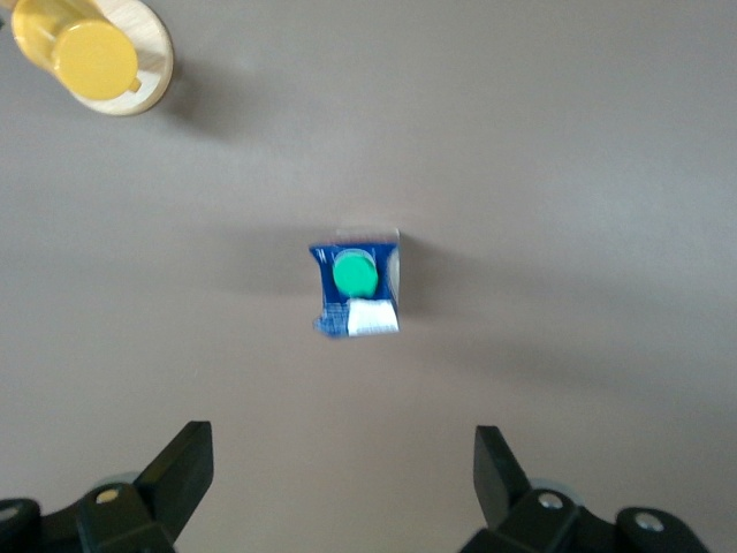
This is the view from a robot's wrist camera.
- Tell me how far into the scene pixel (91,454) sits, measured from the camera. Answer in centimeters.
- About 59 cm.
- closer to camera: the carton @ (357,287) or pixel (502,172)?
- The carton @ (357,287) is nearer.
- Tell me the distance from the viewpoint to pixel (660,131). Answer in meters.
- It's roughly 0.50 m from the lens.
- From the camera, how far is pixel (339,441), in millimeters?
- The camera is 575 mm from pixel (339,441).
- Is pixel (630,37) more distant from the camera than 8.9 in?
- Yep
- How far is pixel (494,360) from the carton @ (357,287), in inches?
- approx 11 in
